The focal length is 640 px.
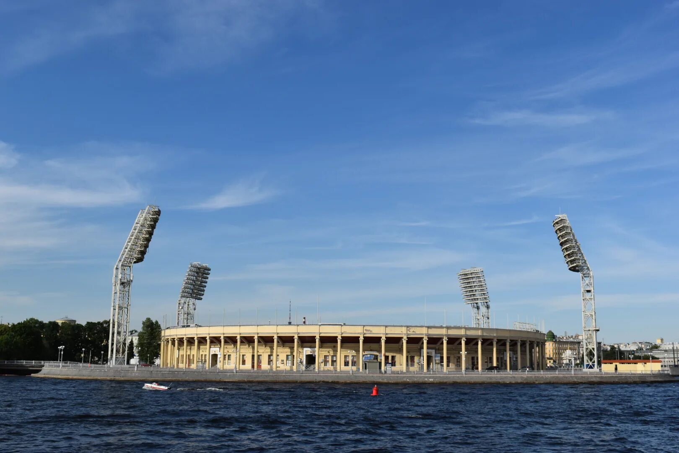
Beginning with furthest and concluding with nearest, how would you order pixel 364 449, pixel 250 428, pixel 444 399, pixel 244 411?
pixel 444 399
pixel 244 411
pixel 250 428
pixel 364 449

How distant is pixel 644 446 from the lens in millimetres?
44094

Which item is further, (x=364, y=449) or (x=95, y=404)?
(x=95, y=404)

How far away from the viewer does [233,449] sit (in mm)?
40062

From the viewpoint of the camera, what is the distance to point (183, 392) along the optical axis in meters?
79.3

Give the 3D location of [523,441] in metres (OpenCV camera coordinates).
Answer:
(12.70, 14.81, 44.16)

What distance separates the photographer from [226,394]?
75125 mm

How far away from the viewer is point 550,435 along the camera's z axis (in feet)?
156

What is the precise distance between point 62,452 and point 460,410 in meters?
36.3

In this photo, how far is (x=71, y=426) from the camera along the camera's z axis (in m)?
48.9

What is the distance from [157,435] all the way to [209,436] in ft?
12.4

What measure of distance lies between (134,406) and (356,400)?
2310 centimetres

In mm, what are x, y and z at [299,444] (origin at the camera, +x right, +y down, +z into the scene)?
(-2636, 14368, 42188)

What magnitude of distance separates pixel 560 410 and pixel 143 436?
132 feet

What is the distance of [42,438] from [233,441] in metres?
12.8

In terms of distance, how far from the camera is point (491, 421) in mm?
54250

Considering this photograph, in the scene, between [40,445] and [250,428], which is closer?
[40,445]

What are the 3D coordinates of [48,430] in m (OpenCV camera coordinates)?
(-21.39, 14.95, 47.06)

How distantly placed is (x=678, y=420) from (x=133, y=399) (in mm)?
54913

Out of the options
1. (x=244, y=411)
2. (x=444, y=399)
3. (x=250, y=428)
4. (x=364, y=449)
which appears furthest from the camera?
(x=444, y=399)

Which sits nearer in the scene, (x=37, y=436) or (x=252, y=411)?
(x=37, y=436)

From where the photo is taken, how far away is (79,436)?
44.5m

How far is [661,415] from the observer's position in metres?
62.1
